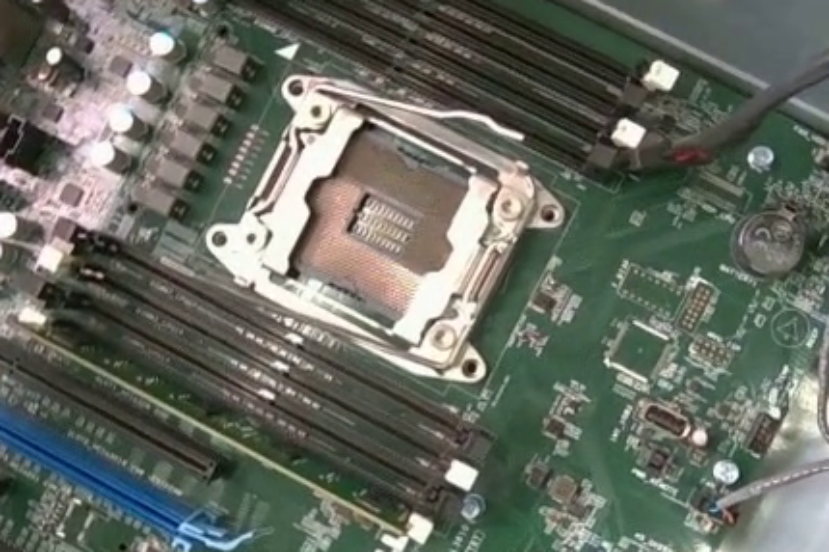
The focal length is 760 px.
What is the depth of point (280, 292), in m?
0.250
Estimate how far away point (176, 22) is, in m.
0.255
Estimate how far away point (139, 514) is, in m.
0.243
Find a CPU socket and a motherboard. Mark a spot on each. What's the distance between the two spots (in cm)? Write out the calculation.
CPU socket: pixel (382, 220), depth ≈ 24.8 cm
Motherboard: pixel (301, 325), depth ≈ 24.9 cm
Offset across the image ≈ 4.3 cm
Depth offset = 24.9 - 24.8 = 0.1 cm
Straight-line distance = sqrt(offset across the image^2 + depth offset^2) = sqrt(4.3^2 + 0.1^2) = 4.3 cm
